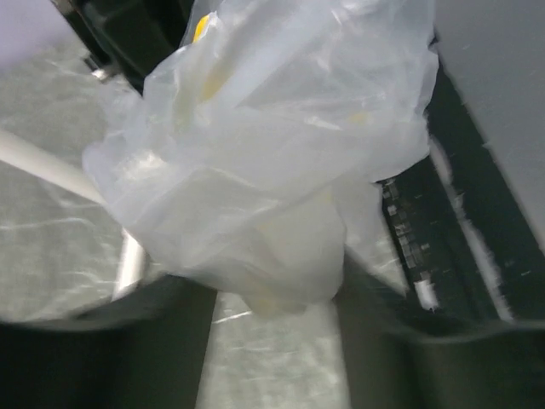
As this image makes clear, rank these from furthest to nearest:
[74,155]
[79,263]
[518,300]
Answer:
1. [74,155]
2. [79,263]
3. [518,300]

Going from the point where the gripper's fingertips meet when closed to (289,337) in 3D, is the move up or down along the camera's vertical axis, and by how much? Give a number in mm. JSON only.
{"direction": "down", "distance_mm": 119}

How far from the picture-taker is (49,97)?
0.672 m

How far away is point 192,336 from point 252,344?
0.309m

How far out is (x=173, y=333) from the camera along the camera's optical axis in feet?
0.280

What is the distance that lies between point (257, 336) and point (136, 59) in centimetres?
30.2

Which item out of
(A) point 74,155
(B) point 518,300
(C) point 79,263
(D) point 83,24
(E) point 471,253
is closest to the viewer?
(D) point 83,24

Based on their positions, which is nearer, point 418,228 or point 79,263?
point 418,228

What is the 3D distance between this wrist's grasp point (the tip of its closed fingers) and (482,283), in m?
0.268

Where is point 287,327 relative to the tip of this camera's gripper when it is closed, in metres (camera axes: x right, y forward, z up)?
(0.014, 0.234, -0.110)

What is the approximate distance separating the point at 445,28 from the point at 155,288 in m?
0.473

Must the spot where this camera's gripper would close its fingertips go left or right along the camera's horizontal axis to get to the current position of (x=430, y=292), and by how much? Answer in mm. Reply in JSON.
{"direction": "right", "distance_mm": 150}

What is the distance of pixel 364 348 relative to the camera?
0.078 meters

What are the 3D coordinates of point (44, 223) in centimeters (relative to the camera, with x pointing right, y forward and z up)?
(-34.0, 56.5, -2.9)

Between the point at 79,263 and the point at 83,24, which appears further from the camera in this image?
the point at 79,263

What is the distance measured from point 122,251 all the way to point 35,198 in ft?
0.697

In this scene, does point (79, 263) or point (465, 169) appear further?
point (79, 263)

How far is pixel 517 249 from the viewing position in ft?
1.066

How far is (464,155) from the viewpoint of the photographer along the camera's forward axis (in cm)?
37.1

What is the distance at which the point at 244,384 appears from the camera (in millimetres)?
379

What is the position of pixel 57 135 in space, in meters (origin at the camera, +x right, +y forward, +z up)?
(-0.357, 0.628, 0.115)

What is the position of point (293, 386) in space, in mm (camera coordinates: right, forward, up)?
(21, 360, -180)

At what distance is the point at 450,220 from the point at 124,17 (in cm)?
32.5

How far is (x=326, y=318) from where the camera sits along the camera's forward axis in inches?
14.66

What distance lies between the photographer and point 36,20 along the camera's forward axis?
736 mm

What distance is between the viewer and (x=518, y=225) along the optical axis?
33.1 centimetres

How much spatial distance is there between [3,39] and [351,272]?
3.044ft
